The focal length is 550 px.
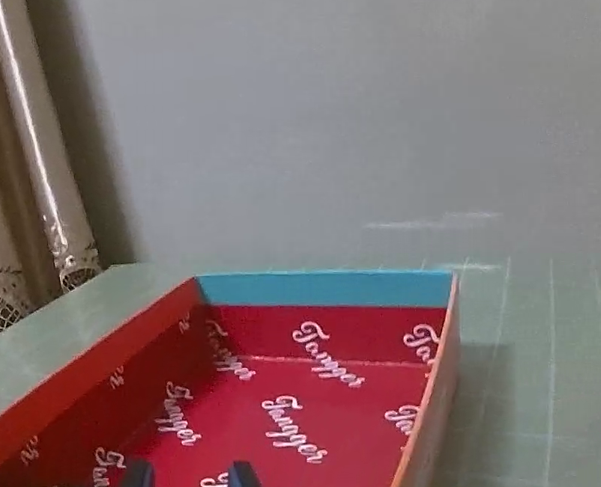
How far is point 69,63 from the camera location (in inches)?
26.77

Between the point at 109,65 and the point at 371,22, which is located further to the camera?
the point at 109,65

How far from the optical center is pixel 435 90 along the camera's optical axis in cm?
51.0

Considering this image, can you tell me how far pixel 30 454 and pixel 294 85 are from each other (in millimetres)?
454

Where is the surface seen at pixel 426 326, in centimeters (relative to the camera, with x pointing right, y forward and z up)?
(7.1, 30.4, -4.4)

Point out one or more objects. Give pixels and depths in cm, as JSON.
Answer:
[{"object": "box", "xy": [54, 403], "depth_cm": 23.2}, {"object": "table", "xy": [542, 433], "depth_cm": 23.8}]

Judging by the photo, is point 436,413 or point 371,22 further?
point 371,22

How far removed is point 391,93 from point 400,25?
0.069 m

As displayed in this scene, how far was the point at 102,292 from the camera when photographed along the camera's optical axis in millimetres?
558

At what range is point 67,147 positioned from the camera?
723 millimetres

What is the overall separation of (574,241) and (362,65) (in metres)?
0.260

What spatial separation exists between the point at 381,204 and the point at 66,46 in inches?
18.16

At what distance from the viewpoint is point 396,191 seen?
557 millimetres

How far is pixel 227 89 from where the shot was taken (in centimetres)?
60.1

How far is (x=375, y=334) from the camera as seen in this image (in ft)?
1.038

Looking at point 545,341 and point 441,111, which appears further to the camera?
point 441,111

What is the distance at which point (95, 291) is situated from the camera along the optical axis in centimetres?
57.1

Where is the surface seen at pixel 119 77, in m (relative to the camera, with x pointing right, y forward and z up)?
(-0.216, 0.655, 0.215)
